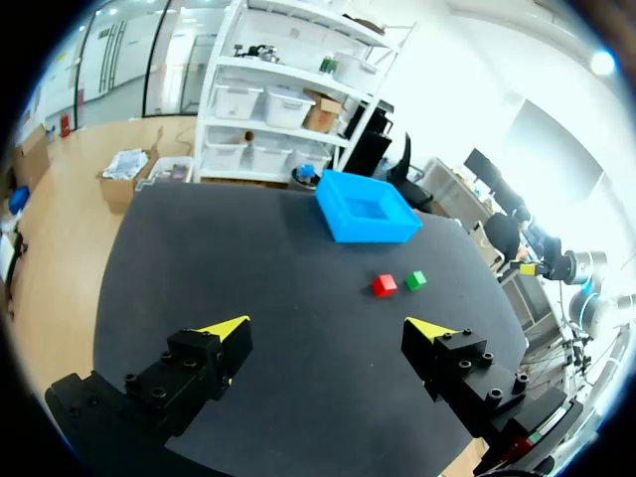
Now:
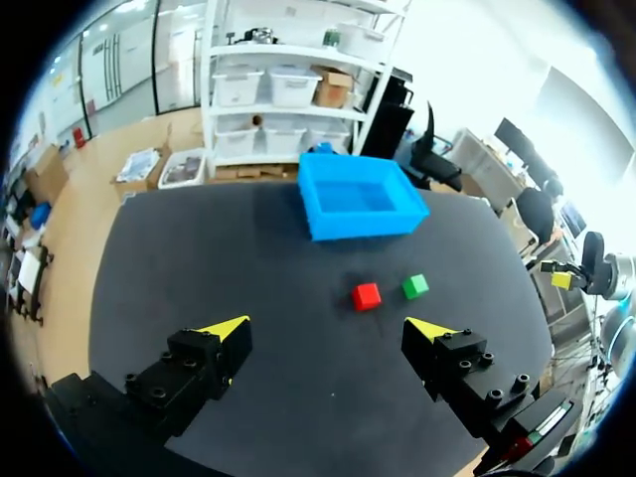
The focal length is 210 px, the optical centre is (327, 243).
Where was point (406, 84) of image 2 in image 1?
[387, 115]
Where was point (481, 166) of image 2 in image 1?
[449, 193]
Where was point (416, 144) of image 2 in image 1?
[391, 172]
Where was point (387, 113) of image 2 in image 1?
[367, 141]
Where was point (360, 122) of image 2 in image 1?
[341, 148]
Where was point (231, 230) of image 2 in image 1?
[263, 226]
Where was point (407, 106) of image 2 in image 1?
[386, 136]
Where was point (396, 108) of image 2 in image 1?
[375, 137]
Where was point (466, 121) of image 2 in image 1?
[438, 151]
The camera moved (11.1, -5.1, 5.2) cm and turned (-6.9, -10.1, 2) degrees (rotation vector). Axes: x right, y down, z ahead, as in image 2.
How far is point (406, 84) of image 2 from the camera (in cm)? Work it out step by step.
Same point in image 1: (387, 115)
Lens distortion: too large to triangulate
Estimated depth ≈ 149.4 cm
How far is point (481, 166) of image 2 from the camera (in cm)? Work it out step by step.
Same point in image 1: (449, 193)
Lens distortion: too large to triangulate
Estimated depth ≈ 230.6 cm
